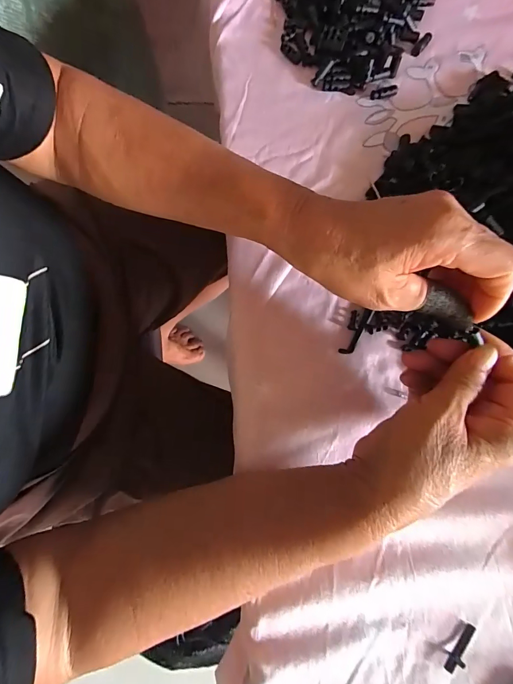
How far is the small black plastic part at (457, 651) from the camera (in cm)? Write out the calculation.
Edge pixels: (466, 623), (451, 674)
Real size ≈ 3.8 cm
Apparent size = √((466 - 451)² + (674 - 623)²) = 53 px
Focal length ≈ 360 px
Depth = focal length × real size / apparent size = 360 × 3.8 / 53 = 25.8 cm
